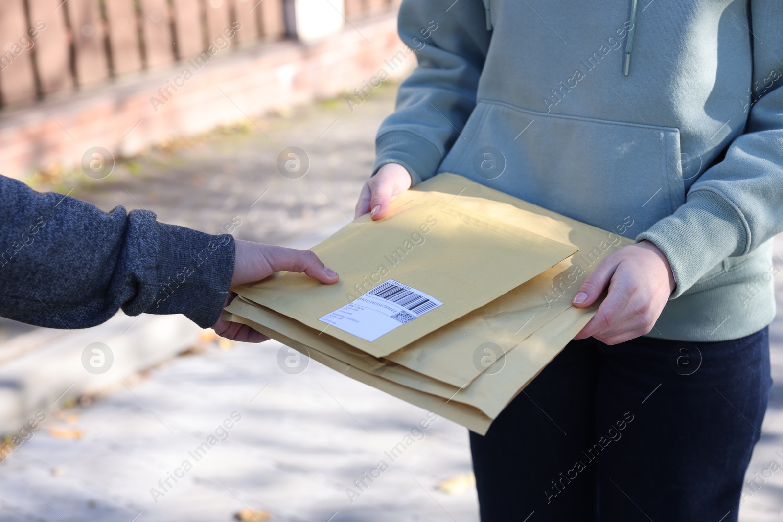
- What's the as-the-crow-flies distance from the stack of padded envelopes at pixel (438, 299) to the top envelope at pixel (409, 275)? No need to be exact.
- approx 50 mm
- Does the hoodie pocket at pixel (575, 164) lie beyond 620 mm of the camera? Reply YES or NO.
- YES
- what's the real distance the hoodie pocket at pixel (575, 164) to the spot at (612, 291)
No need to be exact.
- 172 mm
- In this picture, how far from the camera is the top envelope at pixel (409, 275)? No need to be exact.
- 1078 mm, roughly.
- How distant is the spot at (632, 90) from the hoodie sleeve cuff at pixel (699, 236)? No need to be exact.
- It comes to 159 mm.
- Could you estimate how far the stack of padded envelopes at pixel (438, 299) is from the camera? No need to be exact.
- Looks like 1041 mm.
